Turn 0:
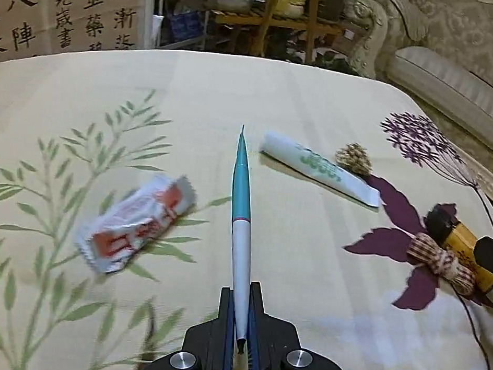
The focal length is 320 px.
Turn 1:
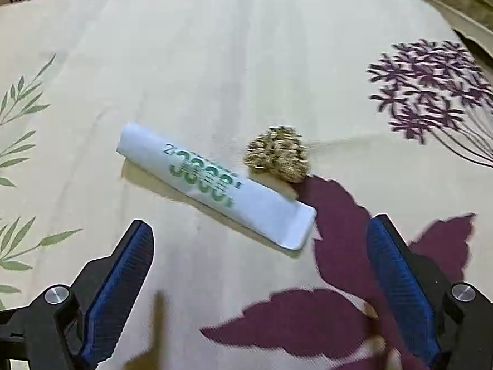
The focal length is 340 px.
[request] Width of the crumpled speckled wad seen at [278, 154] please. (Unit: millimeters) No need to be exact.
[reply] Around 28 millimeters
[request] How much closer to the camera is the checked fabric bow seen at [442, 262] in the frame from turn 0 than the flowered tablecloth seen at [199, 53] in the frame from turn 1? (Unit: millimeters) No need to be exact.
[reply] 45 millimeters
